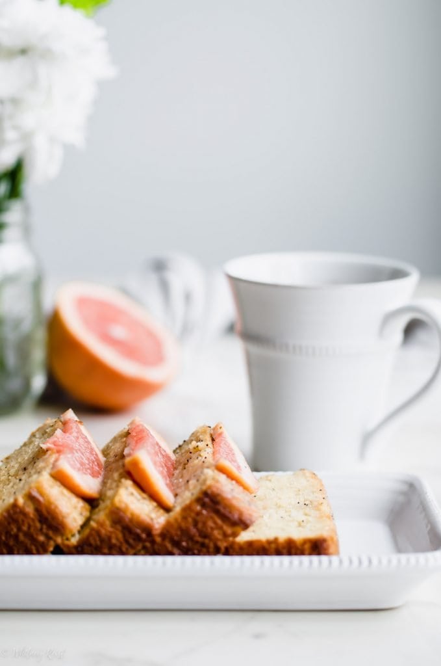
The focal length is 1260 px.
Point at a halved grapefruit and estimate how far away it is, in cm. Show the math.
Position in the image: (108, 348)
Endpoints: (56, 305), (161, 387)
Span in pixels = √((161 − 56)² + (387 − 305)²) = 133 px
Real span ≈ 8.2 cm
Distance from the camera = focal length × real span ÷ span in pixels = 1260 × 8.2 ÷ 133 = 77.7 cm
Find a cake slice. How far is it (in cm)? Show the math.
Position in the image: (204, 501)
Endpoints: (201, 553), (207, 425)
Span in pixels = √((207 − 201)² + (553 − 425)²) = 128 px
Real span ≈ 5.3 cm
Distance from the camera = focal length × real span ÷ span in pixels = 1260 × 5.3 ÷ 128 = 52.2 cm
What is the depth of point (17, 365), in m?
0.755
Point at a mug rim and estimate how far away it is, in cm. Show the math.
Position in the image: (328, 256)
Endpoints: (223, 267), (418, 271)
Span in pixels = √((418 − 223)² + (271 − 267)²) = 195 px
Real span ≈ 10.6 cm
Distance from the camera = focal length × real span ÷ span in pixels = 1260 × 10.6 ÷ 195 = 68.5 cm
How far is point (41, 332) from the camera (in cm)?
77.8
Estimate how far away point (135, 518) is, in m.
0.516
